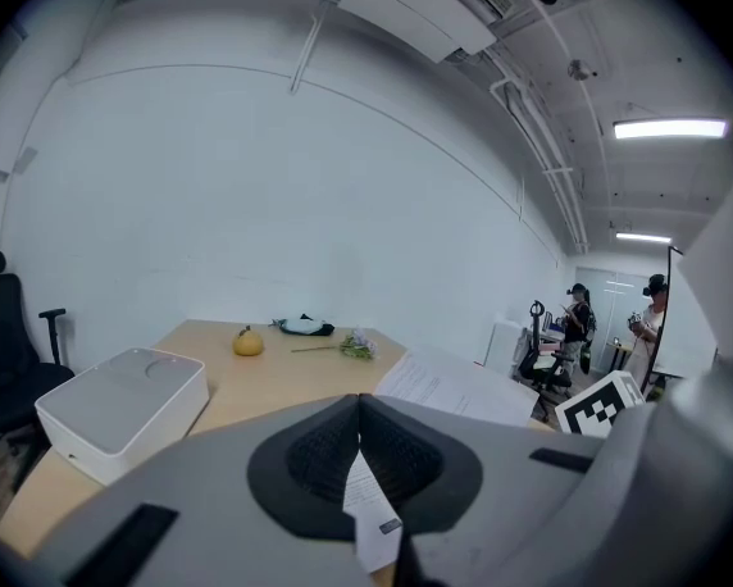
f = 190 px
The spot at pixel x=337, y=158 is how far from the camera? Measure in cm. About 93.6 cm.
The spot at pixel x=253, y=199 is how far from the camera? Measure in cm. About 77.4 cm.
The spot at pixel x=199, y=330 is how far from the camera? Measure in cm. About 61.0 cm.
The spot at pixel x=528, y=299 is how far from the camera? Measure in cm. About 247.7 cm.
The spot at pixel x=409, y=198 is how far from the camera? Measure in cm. About 119.4 cm.
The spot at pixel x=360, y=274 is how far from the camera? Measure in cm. About 109.5 cm.
